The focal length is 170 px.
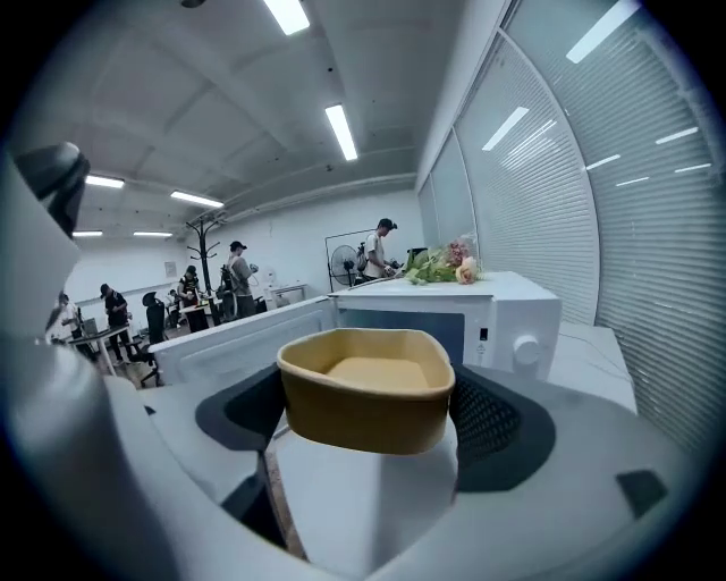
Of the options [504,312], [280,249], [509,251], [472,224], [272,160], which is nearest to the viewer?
[504,312]

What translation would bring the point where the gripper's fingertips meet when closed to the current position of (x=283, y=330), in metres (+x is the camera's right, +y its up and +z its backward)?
(-0.159, -0.036, -0.221)

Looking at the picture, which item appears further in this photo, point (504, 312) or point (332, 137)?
point (332, 137)

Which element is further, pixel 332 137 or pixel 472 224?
pixel 332 137

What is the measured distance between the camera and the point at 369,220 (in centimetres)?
428.8

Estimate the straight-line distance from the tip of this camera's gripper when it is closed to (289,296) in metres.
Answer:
5.340

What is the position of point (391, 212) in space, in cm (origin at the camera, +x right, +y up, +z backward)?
(71.8, 192.5, -416.6)

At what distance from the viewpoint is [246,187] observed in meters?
4.312

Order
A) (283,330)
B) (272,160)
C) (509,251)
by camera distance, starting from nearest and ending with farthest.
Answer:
(283,330)
(509,251)
(272,160)

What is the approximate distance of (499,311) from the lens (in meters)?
0.228

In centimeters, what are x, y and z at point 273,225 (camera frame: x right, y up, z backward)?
(-275.6, 191.4, -473.4)

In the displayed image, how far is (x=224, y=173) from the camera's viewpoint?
3.275 m

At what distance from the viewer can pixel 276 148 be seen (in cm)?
307.0

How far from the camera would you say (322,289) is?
4.749 metres

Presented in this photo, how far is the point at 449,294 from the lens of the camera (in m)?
0.301

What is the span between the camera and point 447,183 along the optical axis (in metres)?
2.014

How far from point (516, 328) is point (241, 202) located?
6626 millimetres

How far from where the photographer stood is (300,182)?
4.181 metres

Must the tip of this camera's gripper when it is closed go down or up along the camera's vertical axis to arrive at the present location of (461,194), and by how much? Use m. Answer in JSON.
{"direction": "up", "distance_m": 1.159}

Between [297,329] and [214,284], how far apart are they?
7.533 metres

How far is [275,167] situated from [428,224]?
14.097ft

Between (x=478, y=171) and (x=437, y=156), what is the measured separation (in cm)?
111.8

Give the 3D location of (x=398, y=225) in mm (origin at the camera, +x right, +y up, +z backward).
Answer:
(886, 1594, -4182)

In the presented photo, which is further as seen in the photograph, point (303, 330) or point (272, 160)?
point (272, 160)

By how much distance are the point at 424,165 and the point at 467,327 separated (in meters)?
3.465

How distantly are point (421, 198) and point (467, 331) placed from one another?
13.402ft

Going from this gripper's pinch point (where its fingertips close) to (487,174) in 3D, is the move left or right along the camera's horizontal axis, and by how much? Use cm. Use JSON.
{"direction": "right", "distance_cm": 108.5}
